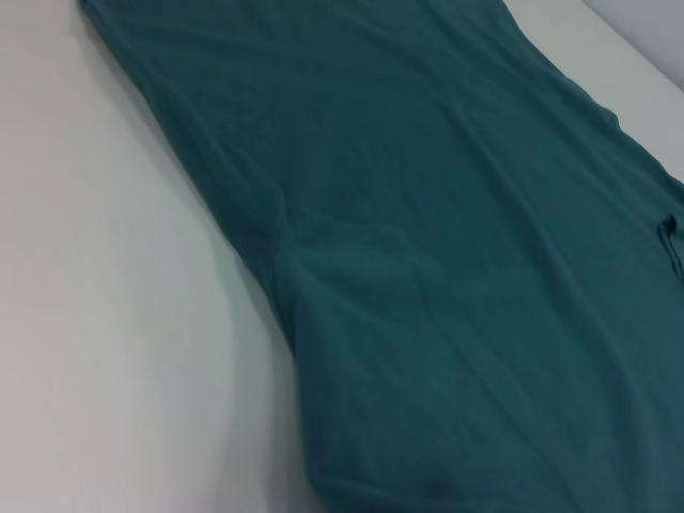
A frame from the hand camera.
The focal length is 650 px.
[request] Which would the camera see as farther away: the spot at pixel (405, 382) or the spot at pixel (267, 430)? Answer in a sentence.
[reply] The spot at pixel (405, 382) is more distant.
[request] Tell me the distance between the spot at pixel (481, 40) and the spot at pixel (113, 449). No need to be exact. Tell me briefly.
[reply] Just about 60 cm.
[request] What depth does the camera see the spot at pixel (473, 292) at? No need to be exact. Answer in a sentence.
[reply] That's 35 cm.
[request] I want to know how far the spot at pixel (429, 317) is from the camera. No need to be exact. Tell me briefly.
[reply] Roughly 32 cm from the viewpoint.
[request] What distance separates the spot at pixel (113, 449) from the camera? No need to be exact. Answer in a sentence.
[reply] The camera is 21 cm from the spot at pixel (113, 449).
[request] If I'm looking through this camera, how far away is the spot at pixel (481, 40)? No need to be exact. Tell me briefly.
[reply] Looks like 68 cm.
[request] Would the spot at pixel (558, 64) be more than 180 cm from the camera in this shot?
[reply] Nope.
